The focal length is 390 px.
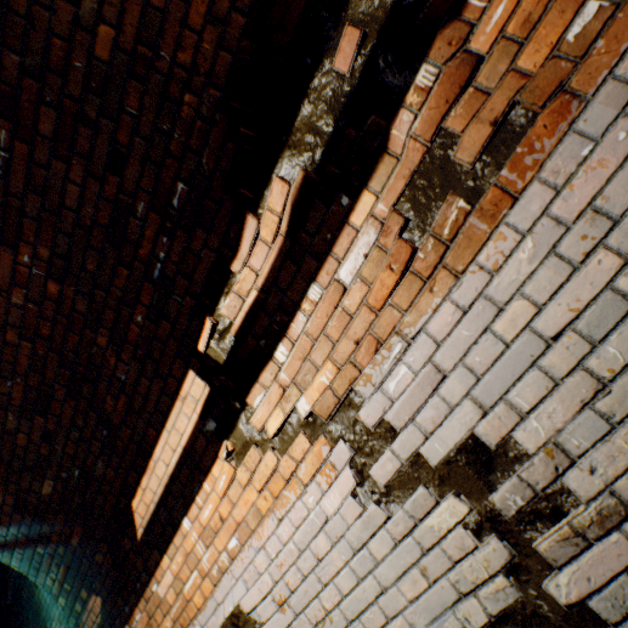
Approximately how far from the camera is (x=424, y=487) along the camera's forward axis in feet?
4.82

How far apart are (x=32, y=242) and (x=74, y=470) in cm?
182

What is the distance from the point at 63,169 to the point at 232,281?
109cm

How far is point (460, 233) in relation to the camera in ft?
4.43

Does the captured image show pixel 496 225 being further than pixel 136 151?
No

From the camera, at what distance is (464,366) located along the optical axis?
1380 mm

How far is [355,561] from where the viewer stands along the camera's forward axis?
1725 mm

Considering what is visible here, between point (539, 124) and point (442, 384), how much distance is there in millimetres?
907

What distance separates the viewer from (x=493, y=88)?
1.28m

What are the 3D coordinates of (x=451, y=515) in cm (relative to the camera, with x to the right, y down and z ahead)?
(52, 76, 141)

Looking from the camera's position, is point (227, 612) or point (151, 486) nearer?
point (227, 612)

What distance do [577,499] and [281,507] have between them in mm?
1384

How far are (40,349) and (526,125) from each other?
301cm

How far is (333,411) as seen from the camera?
1730 millimetres

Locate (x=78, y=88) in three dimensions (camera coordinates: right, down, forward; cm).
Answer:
(-114, -110, 199)

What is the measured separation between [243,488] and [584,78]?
2.33 m

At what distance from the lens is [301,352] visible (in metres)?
1.87

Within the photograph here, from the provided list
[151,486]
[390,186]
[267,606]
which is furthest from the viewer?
[151,486]

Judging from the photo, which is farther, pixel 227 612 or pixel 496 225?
pixel 227 612

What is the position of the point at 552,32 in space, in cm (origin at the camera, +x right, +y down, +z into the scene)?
(72, -85, 117)

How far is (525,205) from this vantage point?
1.24 m

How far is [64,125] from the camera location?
2065mm

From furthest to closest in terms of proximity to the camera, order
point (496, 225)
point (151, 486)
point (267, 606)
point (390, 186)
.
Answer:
1. point (151, 486)
2. point (267, 606)
3. point (390, 186)
4. point (496, 225)
